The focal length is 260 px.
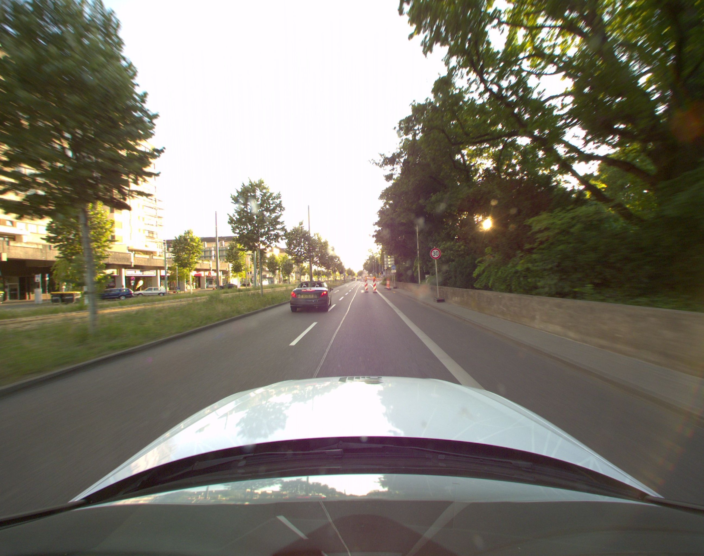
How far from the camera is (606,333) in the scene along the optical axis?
471 centimetres

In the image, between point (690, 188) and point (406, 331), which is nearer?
point (690, 188)

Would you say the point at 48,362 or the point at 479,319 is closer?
the point at 48,362

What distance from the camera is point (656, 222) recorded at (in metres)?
6.11

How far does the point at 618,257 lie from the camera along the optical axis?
219 inches

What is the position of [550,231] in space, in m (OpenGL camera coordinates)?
(5.30, 1.20, -7.20)

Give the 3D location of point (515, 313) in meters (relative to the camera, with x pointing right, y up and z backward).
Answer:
(4.52, -1.05, -7.51)

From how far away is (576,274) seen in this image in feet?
22.1

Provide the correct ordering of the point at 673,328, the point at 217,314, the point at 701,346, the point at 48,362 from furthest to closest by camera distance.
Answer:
the point at 217,314 > the point at 48,362 > the point at 673,328 > the point at 701,346

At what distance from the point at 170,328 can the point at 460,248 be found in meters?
13.4

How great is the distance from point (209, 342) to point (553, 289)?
9.27m

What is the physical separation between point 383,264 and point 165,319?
51.7 m

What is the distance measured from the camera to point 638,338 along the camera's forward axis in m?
4.16

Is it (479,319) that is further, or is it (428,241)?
(428,241)

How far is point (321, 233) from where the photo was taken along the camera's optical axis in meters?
35.8

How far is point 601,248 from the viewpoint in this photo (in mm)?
5687

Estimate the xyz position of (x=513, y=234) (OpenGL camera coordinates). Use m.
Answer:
(5.49, 1.44, -9.22)

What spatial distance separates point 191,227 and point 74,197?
2405 cm

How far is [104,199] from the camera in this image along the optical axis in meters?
6.07

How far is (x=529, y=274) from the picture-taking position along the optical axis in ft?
27.6

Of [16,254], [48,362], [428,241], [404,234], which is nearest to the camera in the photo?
[48,362]

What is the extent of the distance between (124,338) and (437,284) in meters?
15.8

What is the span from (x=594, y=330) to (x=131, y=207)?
33.3ft
